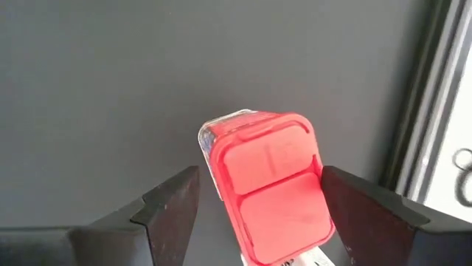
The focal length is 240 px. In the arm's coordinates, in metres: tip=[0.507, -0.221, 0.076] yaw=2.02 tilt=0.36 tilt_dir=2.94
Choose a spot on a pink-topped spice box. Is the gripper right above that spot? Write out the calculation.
Pink-topped spice box: at (269, 185)
Spot straight below the gripper: (260, 175)
Gap right in the picture ≈ 0.002 m
Gap up in the picture ≈ -0.003 m
Picture right, in the arm's axes = (cos(yaw), sin(yaw)) = (cos(2.02), sin(2.02)) = (-0.434, 0.901)
Picture up, in the arm's axes = (-sin(yaw), cos(yaw)) = (-0.901, -0.434)
Move = gap right × picture right + gap up × picture up = 0.002 × (-0.434, 0.901) + (-0.003) × (-0.901, -0.434) = (0.002, 0.003) m
Target = tip + move = (0.507, -0.221) + (0.002, 0.003) = (0.509, -0.218) m
Length of the move = √(0.002² + 0.003²) = 0.004 m
Lined up (within 0.02 m)? 0.004 < 0.02, so yes
